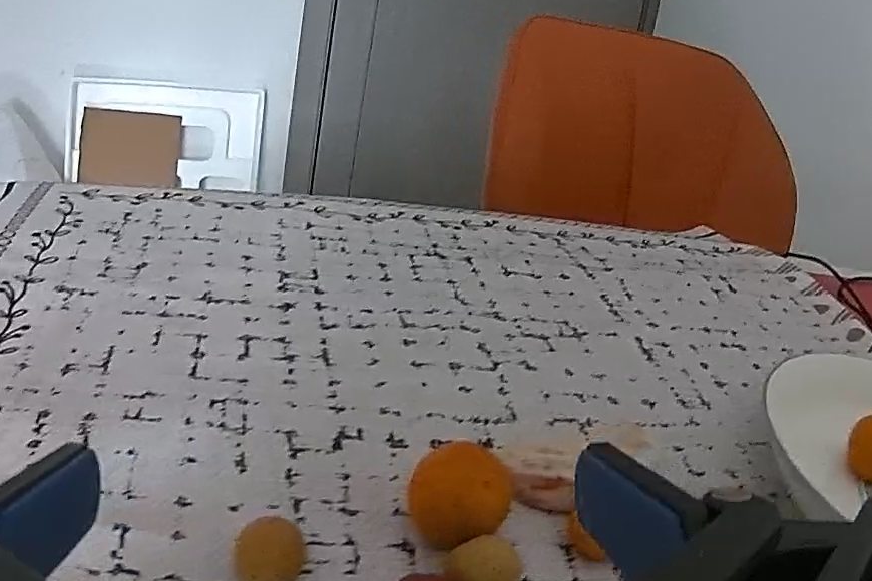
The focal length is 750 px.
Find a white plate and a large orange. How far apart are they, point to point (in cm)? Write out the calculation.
White plate: at (819, 398), depth ~ 35.8 cm
Large orange: at (457, 497), depth ~ 26.5 cm
Difference in the image plane ~ 23.0 cm
Depth difference = 35.8 - 26.5 = 9.3 cm
Total distance = sqrt(difference in the image plane**2 + depth difference**2) = sqrt(23.0**2 + 9.3**2) = 24.8 cm
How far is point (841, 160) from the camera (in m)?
1.065
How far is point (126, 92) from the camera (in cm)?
165.8
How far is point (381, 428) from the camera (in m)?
0.330
